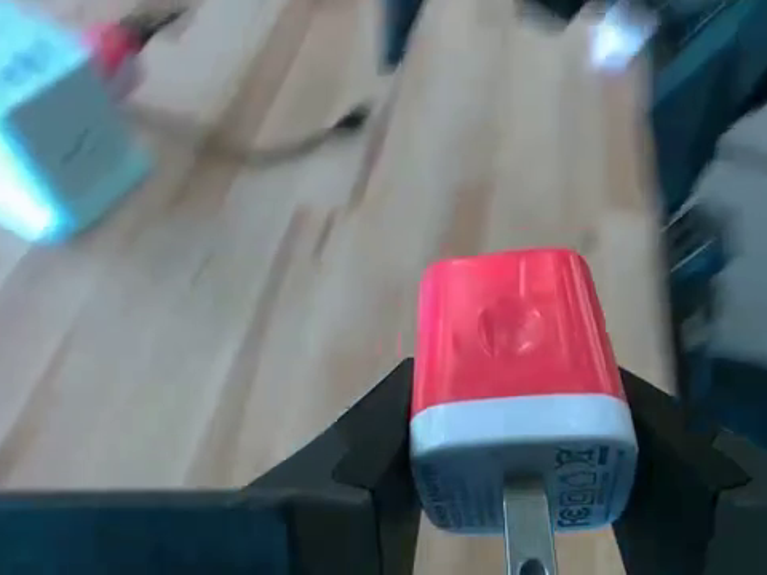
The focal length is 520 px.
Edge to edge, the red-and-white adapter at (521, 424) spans 3 cm.
